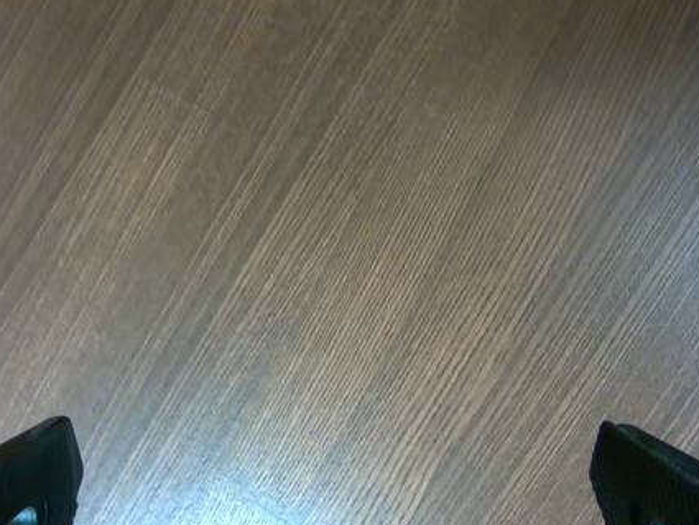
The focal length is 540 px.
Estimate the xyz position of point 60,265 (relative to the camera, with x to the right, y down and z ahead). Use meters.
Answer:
(-0.171, 0.002, 0.313)

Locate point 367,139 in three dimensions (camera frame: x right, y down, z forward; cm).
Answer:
(1.0, -6.6, 28.3)

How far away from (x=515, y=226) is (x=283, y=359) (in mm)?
139

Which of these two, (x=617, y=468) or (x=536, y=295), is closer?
(x=617, y=468)

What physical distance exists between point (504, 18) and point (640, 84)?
75mm

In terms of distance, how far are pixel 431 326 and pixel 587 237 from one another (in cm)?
8.8

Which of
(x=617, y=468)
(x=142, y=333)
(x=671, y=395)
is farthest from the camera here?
(x=142, y=333)

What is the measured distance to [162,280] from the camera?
30.1 cm

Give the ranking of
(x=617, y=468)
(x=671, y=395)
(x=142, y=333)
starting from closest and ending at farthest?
(x=617, y=468) < (x=671, y=395) < (x=142, y=333)

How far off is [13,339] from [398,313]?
23.0 cm

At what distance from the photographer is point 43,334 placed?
31.3 cm

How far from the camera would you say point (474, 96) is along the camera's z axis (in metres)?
0.273

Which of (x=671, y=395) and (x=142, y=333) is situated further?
(x=142, y=333)

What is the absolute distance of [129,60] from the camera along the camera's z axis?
1.019ft

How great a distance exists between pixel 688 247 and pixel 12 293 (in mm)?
370

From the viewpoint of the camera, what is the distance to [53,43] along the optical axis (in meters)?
0.321

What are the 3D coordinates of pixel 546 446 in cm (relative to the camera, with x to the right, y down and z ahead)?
(9.6, 8.9, 26.0)

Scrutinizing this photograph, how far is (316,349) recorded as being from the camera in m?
0.283

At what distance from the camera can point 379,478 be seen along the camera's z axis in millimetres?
274

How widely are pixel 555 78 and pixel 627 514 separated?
23.2 cm

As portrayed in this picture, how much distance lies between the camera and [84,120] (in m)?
0.314

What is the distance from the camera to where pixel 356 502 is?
27.6 cm

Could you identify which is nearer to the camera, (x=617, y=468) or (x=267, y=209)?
(x=617, y=468)
